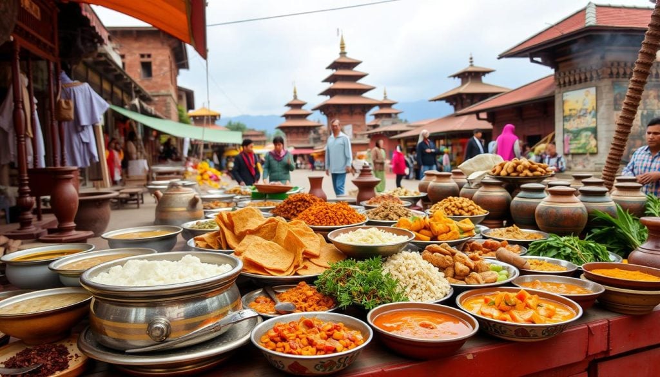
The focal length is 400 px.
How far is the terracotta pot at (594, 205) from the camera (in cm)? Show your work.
Edges: (591, 185), (591, 229)
True span ≈ 33.7 cm
Span in pixels = 229 - 185 = 44 px
Distance = focal length · true span / span in pixels = 400 · 33.7 / 44 = 306.4 cm
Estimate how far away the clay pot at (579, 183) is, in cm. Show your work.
Edges: (592, 173), (576, 195)
True span ≈ 27.6 cm
Span in pixels = √((592 - 576)² + (195 - 173)²) = 27 px
Distance = focal length · true span / span in pixels = 400 · 27.6 / 27 = 408.9 cm
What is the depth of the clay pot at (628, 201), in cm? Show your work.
Edges: (610, 196), (646, 196)
True span ≈ 28.6 cm
Span in pixels = 646 - 610 = 36 px
Distance = focal length · true span / span in pixels = 400 · 28.6 / 36 = 317.8 cm
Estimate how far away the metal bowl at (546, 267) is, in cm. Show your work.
Edges: (520, 269), (578, 271)
True span ≈ 33.4 cm
Span in pixels = √((578 - 520)² + (271 - 269)²) = 58 px
Distance = focal length · true span / span in pixels = 400 · 33.4 / 58 = 230.3 cm
